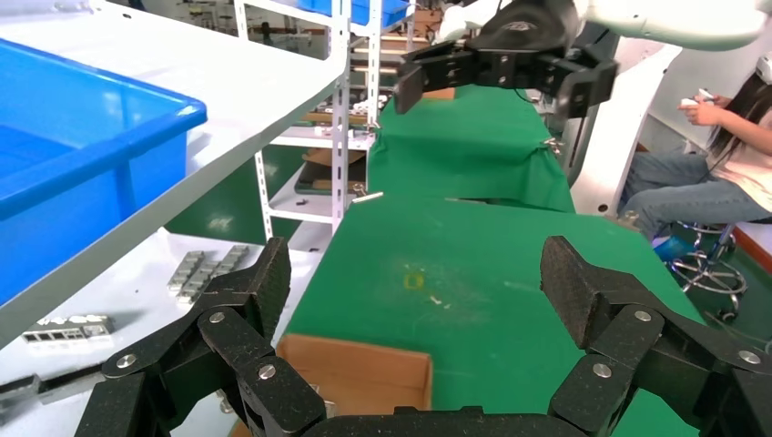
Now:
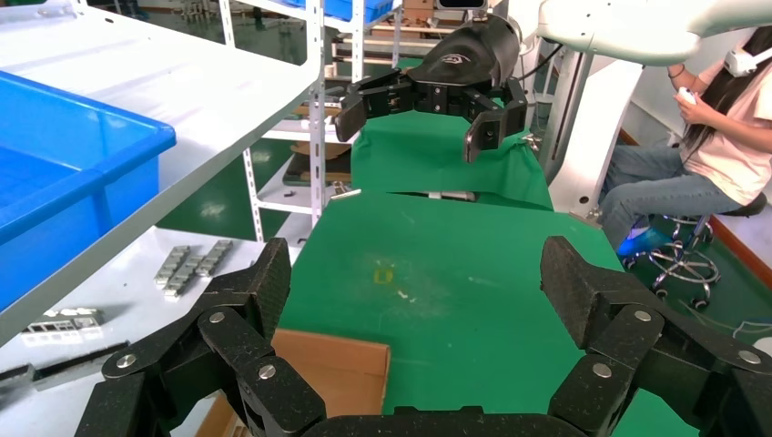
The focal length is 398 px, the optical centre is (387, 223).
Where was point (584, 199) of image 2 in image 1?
[602, 207]
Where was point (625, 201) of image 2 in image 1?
[648, 208]
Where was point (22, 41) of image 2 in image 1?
[37, 31]
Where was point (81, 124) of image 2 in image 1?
[98, 100]
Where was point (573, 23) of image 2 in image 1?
[626, 4]
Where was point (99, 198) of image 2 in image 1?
[122, 173]
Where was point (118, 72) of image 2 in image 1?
[137, 62]
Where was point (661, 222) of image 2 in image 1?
[682, 231]
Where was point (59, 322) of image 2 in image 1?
[68, 330]
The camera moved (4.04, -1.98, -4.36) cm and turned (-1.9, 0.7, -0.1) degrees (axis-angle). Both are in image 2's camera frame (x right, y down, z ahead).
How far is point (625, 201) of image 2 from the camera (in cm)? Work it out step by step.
In image 1: (648, 208)
Lens distortion: small
Without the rotation = (648, 208) rotated by (1.9, -0.7, 0.1) degrees = (642, 195)
Disparity in x = 642 − 625 = 17 px
Pixels from centre = 642 − 387 = 255 px
Depth = (focal length × move right − pixels from centre × move ahead) / disparity = (398 × 4.04 − 255 × (-4.36)) / 17 = (1607.92 − (-1111.8)) / 17 = 2719.72 / 17 = 160.0 cm
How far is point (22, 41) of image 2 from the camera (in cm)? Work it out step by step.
In image 1: (37, 31)
Lens distortion: small
Without the rotation = (37, 31) rotated by (1.9, -0.7, 0.1) degrees = (23, 12)
Disparity in y = 12 − 41 = -29 px
Pixels from centre = 12 − 223 = -211 px
Depth = (focal length × move down − pixels from centre × move ahead) / disparity = (398 × (-1.98) − (-211) × (-4.36)) / (-29) = (-788.04 − 919.96) / (-29) = -1708 / (-29) = 58.9 cm
